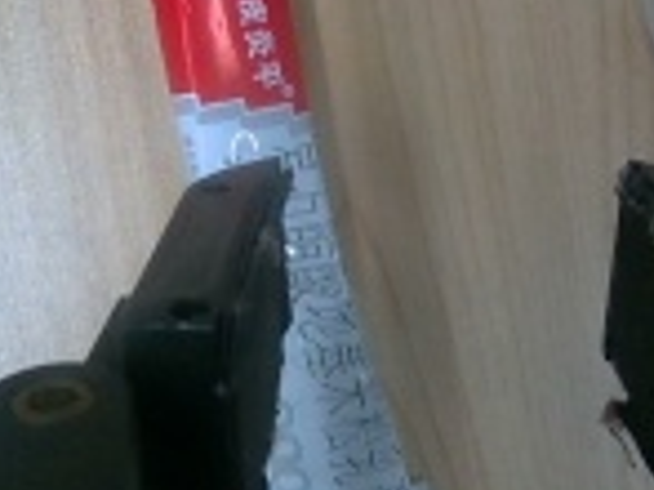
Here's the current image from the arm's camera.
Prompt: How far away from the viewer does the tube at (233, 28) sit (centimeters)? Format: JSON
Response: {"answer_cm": 14.1}

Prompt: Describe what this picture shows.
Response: A dark gripper's jaws are open over a red and silvery-white package with Chinese-style characters, lying on a light wooden surface.

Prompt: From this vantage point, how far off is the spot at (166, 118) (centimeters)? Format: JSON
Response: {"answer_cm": 16.2}

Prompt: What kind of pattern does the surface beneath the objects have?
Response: Wood grain

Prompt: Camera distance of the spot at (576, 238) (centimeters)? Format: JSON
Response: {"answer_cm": 17.2}

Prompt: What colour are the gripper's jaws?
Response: Black

